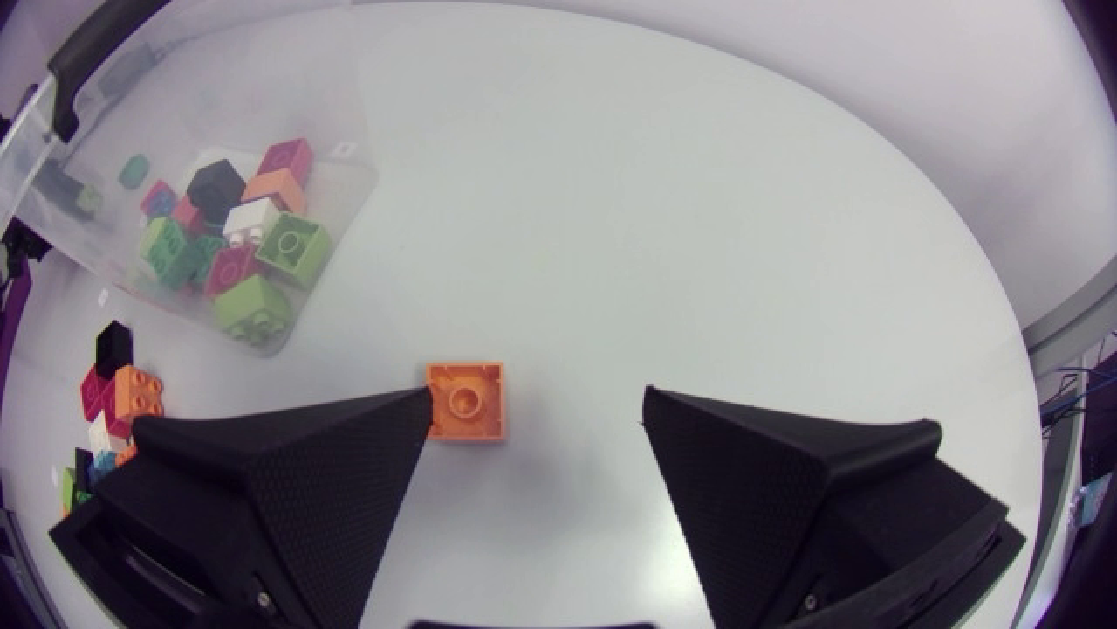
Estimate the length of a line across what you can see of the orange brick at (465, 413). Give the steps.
Real size ≈ 3.2 cm
Edges: (465, 364), (465, 441)
Size in the image = 441 − 364 = 77 px
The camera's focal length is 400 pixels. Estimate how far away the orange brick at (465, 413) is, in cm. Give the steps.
Depth = focal length × real size / size in the image = 400 × 3.2 / 77 = 16.6 cm
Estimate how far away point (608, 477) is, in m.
0.16
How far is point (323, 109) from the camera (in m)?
0.15
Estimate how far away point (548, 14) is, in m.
0.34
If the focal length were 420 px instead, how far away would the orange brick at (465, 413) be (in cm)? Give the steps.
Depth = focal length × real size / size in the image = 420 × 3.2 / 77 = 17.5 cm
